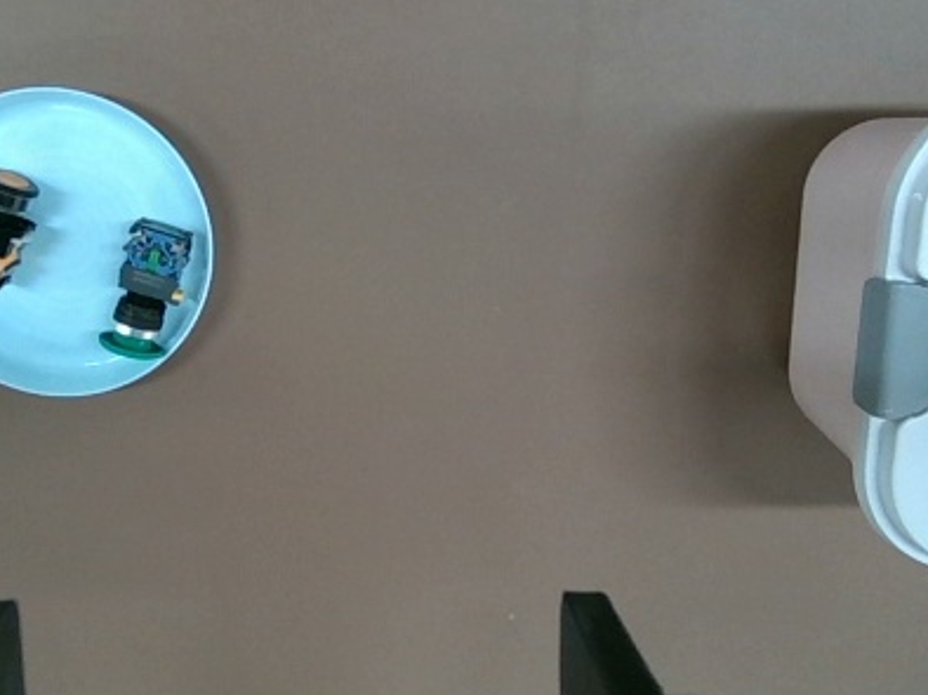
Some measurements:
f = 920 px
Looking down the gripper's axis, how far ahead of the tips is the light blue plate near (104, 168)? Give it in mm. Roughly 387 mm.
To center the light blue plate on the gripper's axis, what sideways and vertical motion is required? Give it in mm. That's 140 mm left and 90 mm up.
